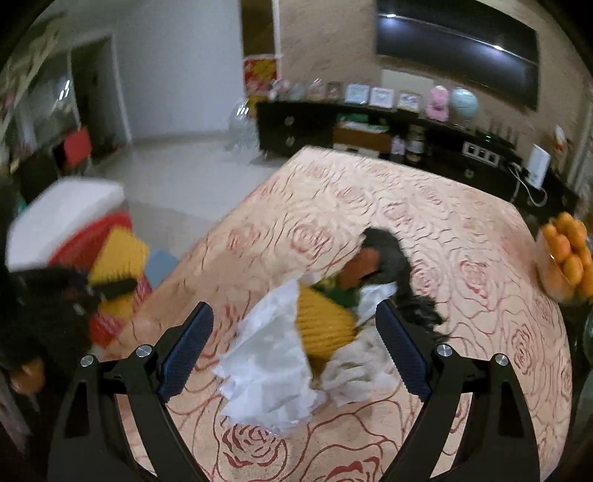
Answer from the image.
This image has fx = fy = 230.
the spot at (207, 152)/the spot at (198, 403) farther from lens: the spot at (207, 152)
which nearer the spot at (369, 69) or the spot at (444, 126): the spot at (444, 126)
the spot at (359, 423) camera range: 14.9 cm
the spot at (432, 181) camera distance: 47.6 cm
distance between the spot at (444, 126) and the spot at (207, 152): 183.7 cm
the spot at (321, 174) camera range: 48.1 cm
